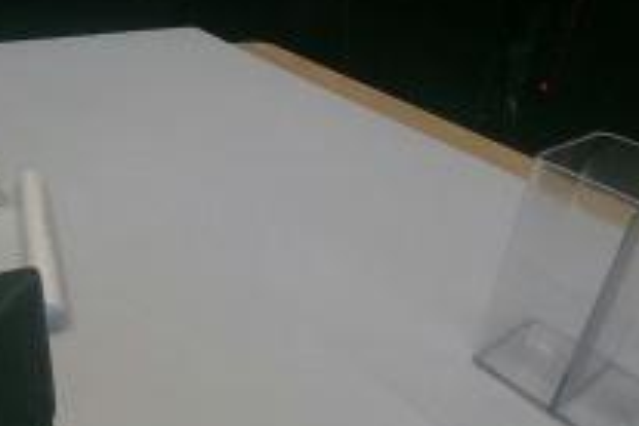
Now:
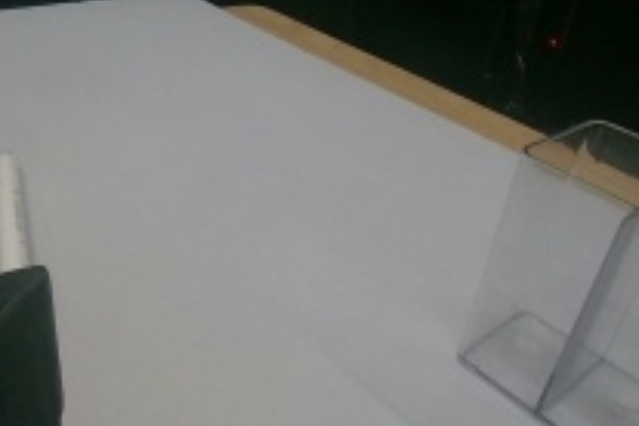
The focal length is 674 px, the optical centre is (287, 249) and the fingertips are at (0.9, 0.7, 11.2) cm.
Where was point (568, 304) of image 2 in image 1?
[576, 312]
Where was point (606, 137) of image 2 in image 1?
[610, 147]
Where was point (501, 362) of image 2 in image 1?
[515, 364]
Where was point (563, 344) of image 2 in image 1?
[573, 348]
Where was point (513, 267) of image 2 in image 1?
[523, 277]
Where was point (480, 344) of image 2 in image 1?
[493, 348]
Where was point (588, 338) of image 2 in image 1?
[596, 343]
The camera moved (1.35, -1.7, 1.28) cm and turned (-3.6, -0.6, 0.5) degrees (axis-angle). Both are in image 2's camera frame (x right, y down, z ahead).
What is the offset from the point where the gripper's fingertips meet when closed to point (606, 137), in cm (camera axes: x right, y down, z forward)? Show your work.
Same point in image 1: (610, 147)
Lens distortion: small
With the camera's turn undone = (610, 147) rotated by (3.6, 0.6, -0.5) degrees = (621, 100)
Parallax in y = 100 - 137 = -37 px
Pixels from centre = 100 - 249 = -149 px
Depth = (focal length · move down - pixels from centre · move ahead) / parallax = (674 · (-1.7) - (-149) · 1.28) / (-37) = (-1145.8 - (-190.72)) / (-37) = -955.08 / (-37) = 25.8 cm
Right of the camera ≈ 12.4 cm
Down from the camera ≈ -4.4 cm
From the fingertips = (right, down, depth) - fingertips = (12.4, -4.4, 25.8) - (0.9, 0.7, 11.2) = (11.5, -5.1, 14.6) cm
Between the fingers? no
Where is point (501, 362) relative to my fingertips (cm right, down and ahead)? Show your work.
Same point in image 1: (515, 364)
Lens distortion: small
With the camera's turn undone = (515, 364) rotated by (3.6, 0.6, -0.5) degrees = (522, 319)
Parallax in y = 319 - 362 = -43 px
Pixels from centre = 319 - 249 = 70 px
Depth = (focal length · move down - pixels from centre · move ahead) / parallax = (674 · (-1.7) - 70 · 1.28) / (-43) = (-1145.8 - 89.6) / (-43) = -1235.4 / (-43) = 28.7 cm
Right of the camera = (x - centre x) · depth / focal length = (501 - 287) · 28.7 / 674 = 9.1 cm
Down from the camera = (y - centre y) · depth / focal length = (362 - 249) · 28.7 / 674 = 4.8 cm
From the fingertips = (right, down, depth) - fingertips = (9.1, 4.8, 28.7) - (0.9, 0.7, 11.2) = (8.2, 4.1, 17.5) cm
Between the fingers? no
